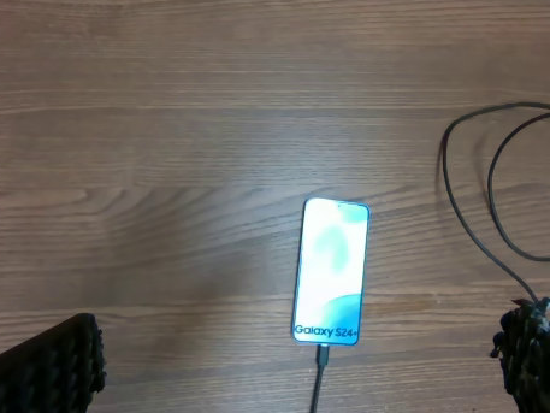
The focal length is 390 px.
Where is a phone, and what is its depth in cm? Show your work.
Pixel: (336, 219)
Edge pixels: (324, 343), (338, 201)
Size in the image = √((338 - 324)² + (343 - 201)²) = 143 px
Physical size ≈ 15.7 cm
Depth = focal length × physical size / size in the image = 390 × 15.7 / 143 = 42.8 cm
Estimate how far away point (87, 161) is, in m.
0.42
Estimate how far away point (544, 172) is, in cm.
50.5
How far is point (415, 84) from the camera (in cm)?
49.0
